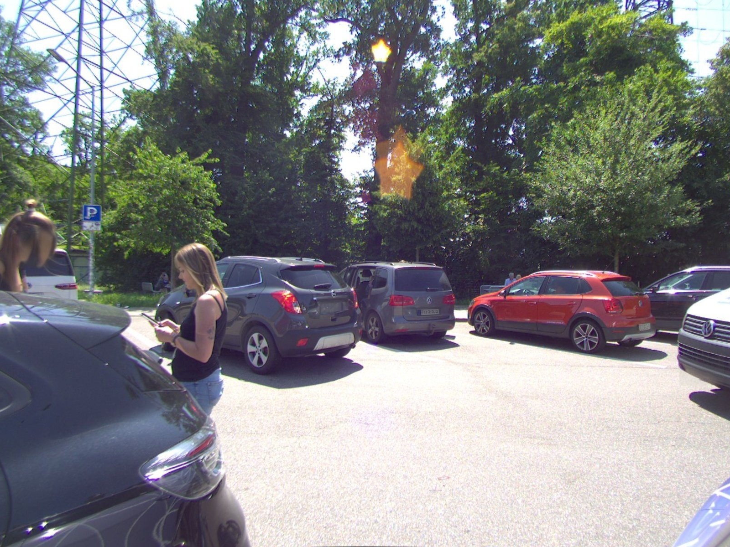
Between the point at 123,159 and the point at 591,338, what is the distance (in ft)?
94.2

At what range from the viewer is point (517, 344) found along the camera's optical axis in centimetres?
897

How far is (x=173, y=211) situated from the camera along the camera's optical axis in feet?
58.0

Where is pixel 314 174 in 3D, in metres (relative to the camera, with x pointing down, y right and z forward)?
(-5.56, -2.95, 26.28)

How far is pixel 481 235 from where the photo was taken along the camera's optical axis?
24.3 metres

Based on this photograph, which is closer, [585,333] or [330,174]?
[585,333]

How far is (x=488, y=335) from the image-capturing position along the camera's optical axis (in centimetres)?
1013

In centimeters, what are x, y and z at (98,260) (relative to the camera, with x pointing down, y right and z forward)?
(-87, -1838, 3125)

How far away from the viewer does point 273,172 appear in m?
28.7

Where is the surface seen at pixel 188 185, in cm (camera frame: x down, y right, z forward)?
(-359, -744, 1908)

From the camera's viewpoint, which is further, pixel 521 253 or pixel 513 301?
pixel 521 253

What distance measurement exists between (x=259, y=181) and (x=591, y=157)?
17676mm

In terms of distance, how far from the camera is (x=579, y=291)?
8550mm

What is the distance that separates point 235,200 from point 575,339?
892 inches

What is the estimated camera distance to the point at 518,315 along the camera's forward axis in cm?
956

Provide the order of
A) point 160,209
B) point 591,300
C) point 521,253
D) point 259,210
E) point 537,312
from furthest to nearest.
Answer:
1. point 259,210
2. point 521,253
3. point 160,209
4. point 537,312
5. point 591,300

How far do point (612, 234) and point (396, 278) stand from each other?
12293 millimetres

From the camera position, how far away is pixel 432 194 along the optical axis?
18.1 m

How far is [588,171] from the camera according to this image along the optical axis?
19583mm

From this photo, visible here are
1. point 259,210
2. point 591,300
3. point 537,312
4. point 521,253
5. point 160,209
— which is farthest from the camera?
point 259,210

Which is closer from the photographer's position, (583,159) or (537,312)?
(537,312)

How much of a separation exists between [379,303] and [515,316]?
9.72 feet

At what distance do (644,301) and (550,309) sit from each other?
5.29 feet
